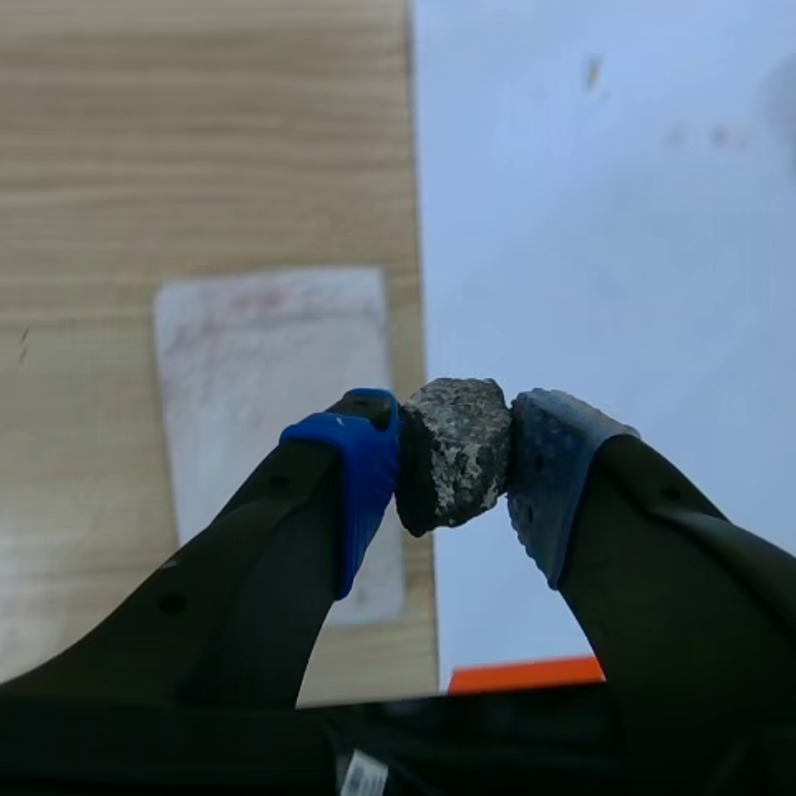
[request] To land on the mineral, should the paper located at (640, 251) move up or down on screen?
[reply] down
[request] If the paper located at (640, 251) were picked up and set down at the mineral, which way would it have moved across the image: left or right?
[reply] left
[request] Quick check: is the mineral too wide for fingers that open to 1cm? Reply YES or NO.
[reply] YES
